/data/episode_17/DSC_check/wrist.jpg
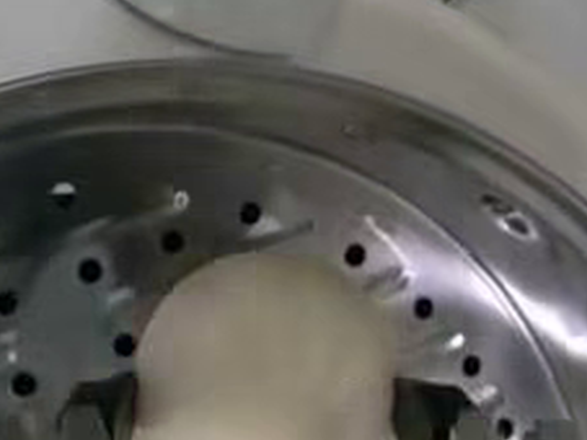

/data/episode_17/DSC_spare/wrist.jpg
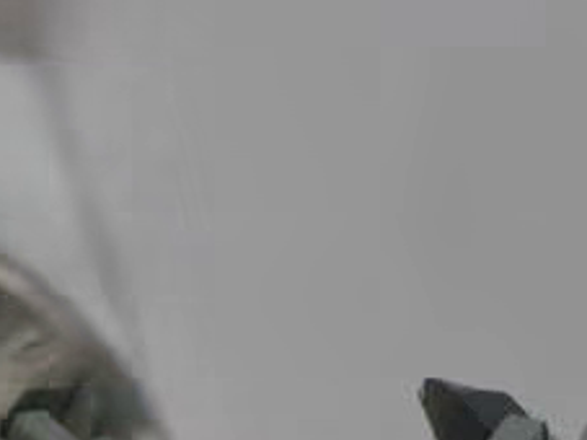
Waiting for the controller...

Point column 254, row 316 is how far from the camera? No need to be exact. 0.60 m
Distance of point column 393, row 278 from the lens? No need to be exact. 0.51 m
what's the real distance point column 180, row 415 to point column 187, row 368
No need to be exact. 0.04 m
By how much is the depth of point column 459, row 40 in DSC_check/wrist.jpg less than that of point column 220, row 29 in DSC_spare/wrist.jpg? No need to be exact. 0.45 m
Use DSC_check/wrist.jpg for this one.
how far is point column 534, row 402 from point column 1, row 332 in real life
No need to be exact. 0.16 m
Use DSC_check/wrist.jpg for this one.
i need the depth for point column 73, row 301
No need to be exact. 0.24 m
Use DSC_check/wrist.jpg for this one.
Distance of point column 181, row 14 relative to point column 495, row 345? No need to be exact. 0.21 m
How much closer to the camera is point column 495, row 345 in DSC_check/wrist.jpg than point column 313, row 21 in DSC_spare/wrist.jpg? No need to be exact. 0.31 m
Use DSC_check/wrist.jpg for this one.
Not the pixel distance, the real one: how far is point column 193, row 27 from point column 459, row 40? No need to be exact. 0.20 m
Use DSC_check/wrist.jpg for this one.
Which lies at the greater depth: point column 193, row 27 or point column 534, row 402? Point column 193, row 27
